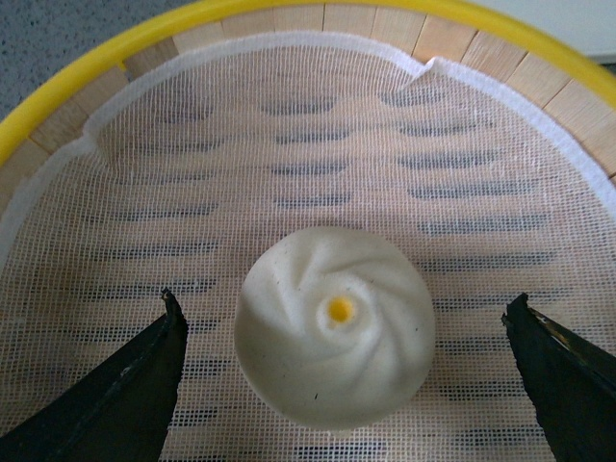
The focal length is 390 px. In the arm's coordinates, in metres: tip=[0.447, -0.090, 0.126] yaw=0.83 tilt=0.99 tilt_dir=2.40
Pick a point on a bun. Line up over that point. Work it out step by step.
Bun: at (334, 323)
Where the gripper would land: (346, 306)
Offset right in the picture ≈ -0.004 m
Offset up in the picture ≈ -0.008 m
Picture right, in the arm's axes = (cos(yaw), sin(yaw)) = (cos(0.83), sin(0.83)) = (0.675, 0.738)
Picture up, in the arm's axes = (-sin(yaw), cos(yaw)) = (-0.738, 0.675)
Move = offset right × picture right + offset up × picture up = -0.004 × (0.675, 0.738) + (-0.008) × (-0.738, 0.675) = (0.003, -0.008) m
Target = tip + move = (0.447, -0.090) + (0.003, -0.008) = (0.450, -0.098) m
Length of the move = √(0.003² + (-0.008)²) = 0.009 m
Lined up before moving (within 0.02 m)? 0.009 < 0.02, so yes
